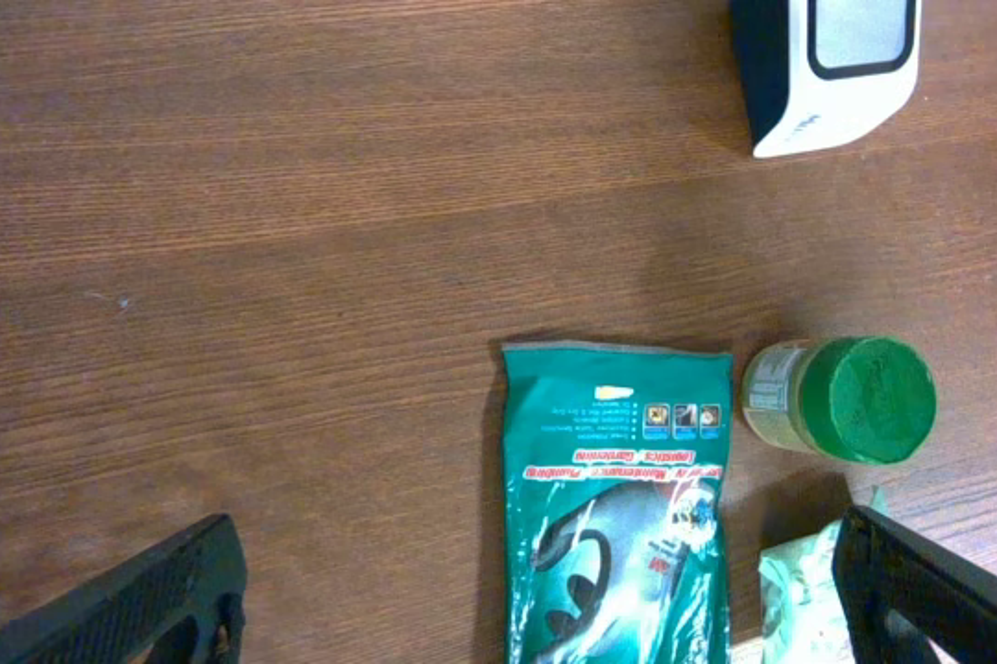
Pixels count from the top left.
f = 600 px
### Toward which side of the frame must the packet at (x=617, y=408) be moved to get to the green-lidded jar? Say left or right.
Right

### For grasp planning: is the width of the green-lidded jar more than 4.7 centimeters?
Yes

